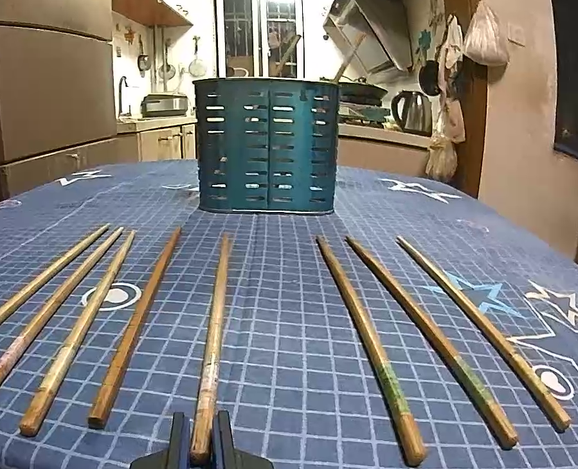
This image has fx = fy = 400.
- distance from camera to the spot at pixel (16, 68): 715 millimeters.
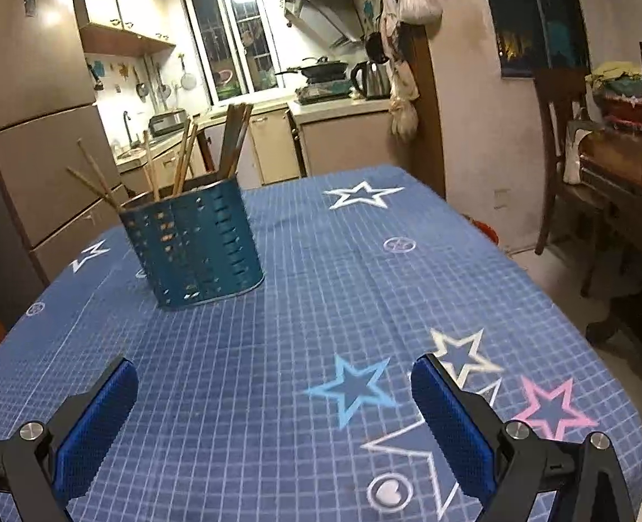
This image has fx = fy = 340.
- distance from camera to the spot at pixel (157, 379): 299 millimeters.
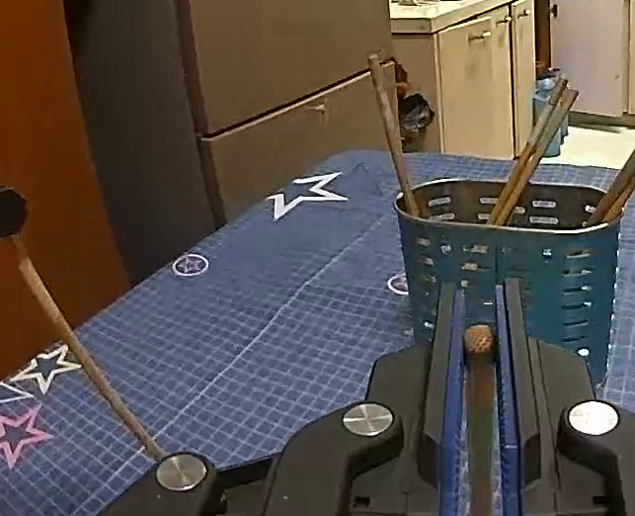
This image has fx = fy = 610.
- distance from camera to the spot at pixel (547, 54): 2752 millimeters.
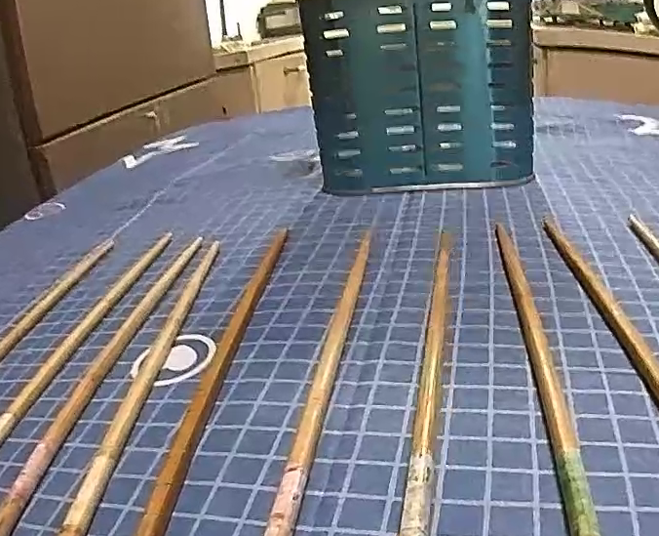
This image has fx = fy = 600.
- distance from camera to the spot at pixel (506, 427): 169 millimeters.
